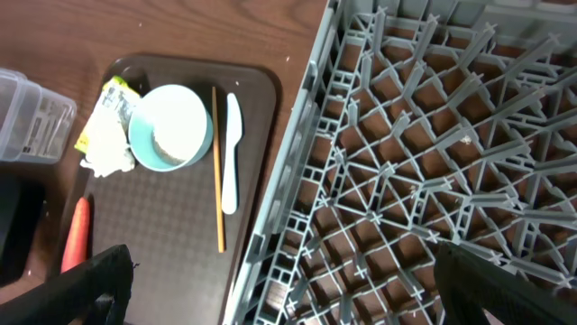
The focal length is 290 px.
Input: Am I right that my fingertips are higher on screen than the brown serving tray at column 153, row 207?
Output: No.
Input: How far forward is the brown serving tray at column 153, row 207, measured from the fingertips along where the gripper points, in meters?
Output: About 0.294 m.
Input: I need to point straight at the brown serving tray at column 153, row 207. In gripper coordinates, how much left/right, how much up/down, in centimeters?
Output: 19.9 cm left, 17.2 cm down.
